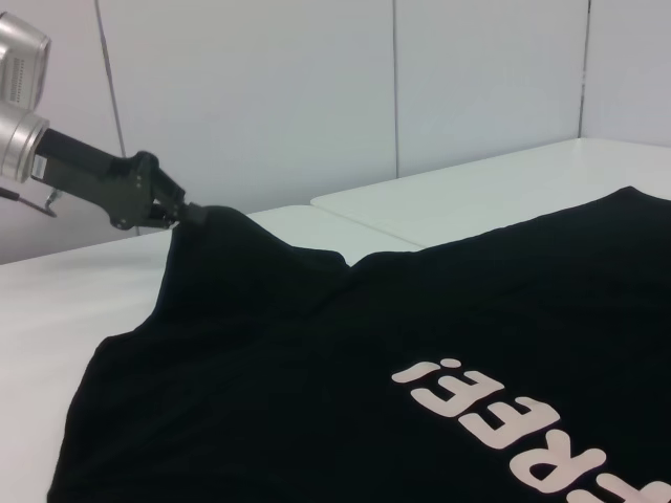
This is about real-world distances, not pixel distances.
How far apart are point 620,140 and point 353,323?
2.605 feet

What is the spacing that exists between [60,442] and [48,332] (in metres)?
0.17

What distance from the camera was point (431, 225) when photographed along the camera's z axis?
727 mm

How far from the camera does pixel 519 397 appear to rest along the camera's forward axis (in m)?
0.39

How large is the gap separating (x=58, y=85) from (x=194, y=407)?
0.48 meters

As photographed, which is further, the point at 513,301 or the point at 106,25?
the point at 106,25

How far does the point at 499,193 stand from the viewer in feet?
2.77

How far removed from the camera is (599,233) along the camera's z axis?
658 mm

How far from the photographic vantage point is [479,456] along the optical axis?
1.107 ft

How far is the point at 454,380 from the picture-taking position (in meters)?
0.41

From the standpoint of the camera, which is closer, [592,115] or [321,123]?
[321,123]

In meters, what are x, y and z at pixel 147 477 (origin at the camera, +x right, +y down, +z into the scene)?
(-0.102, 0.118, 0.336)

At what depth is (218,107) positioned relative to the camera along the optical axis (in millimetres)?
809

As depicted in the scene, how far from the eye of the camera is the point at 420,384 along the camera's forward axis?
1.337ft

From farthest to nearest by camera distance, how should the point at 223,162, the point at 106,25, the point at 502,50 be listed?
1. the point at 502,50
2. the point at 223,162
3. the point at 106,25

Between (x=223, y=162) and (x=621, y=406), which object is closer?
(x=621, y=406)

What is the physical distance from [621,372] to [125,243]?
549 millimetres

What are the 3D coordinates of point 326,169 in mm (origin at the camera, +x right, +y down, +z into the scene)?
(-22, -121, 912)

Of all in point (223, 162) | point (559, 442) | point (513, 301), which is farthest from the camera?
point (223, 162)

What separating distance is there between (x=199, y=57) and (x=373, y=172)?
0.998 ft

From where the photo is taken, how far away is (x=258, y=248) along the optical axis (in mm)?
542

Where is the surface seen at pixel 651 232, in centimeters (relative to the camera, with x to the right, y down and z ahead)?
(31.4, -2.1, 65.1)

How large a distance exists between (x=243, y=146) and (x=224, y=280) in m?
0.36
